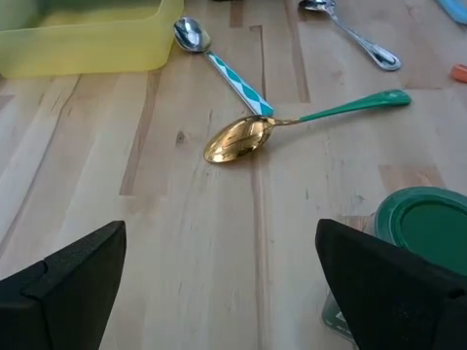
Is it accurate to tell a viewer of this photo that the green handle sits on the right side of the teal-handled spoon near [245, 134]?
yes

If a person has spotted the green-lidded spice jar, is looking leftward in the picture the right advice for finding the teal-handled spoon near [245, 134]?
yes

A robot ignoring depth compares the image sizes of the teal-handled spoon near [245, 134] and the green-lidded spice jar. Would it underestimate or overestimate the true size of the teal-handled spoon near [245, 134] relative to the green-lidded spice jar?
underestimate

